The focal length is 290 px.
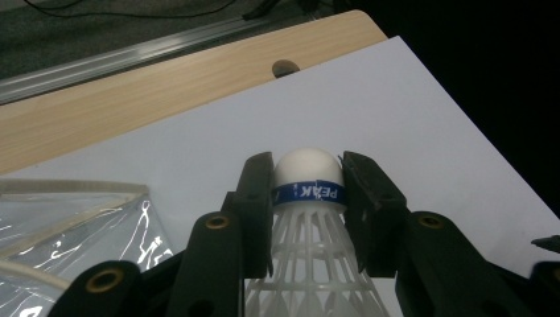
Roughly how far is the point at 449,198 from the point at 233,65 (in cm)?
38.8

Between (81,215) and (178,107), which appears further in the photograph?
(178,107)

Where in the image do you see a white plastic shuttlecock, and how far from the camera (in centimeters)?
(307,218), 8.9 centimeters

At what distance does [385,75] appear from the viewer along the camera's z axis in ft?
1.63

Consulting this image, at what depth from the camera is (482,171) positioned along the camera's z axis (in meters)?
0.46

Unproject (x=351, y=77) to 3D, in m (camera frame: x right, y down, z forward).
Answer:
(0.119, -0.136, 0.477)

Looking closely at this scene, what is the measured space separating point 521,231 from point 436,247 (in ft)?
1.66

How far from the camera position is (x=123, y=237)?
302mm

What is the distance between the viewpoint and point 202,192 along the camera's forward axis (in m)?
0.34

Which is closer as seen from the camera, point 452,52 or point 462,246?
point 462,246

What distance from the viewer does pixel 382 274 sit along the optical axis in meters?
0.08

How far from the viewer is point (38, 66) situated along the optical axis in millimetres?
1049

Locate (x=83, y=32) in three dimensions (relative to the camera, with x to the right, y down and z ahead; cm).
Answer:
(-79.4, -51.0, 114.7)

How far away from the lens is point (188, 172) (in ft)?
1.14

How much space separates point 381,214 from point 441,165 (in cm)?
43.6

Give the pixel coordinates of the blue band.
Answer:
(307, 194)

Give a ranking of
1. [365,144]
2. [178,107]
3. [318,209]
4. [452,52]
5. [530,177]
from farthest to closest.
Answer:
[452,52] > [530,177] > [365,144] > [178,107] > [318,209]

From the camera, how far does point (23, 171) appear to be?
304mm

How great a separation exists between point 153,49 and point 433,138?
114.1 centimetres
